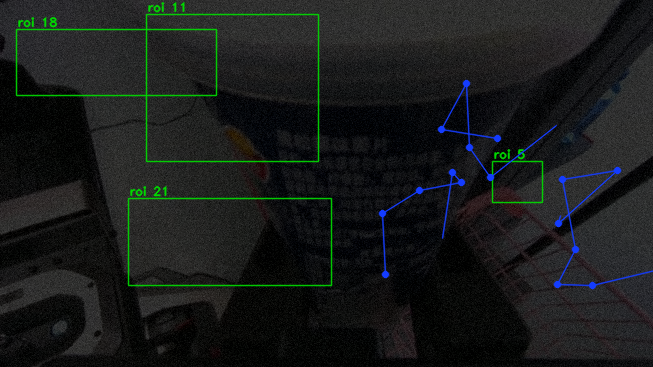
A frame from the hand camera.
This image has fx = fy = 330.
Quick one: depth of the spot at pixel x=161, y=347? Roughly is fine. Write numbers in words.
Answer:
thirty-two inches
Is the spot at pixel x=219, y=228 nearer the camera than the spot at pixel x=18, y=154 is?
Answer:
no
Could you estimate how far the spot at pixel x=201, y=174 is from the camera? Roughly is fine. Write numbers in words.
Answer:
fifty-two inches
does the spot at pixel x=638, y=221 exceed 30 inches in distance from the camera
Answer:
yes
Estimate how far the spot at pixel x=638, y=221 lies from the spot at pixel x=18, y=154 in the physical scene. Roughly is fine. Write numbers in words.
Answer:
sixty-three inches
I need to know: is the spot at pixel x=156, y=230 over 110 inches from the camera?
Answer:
no
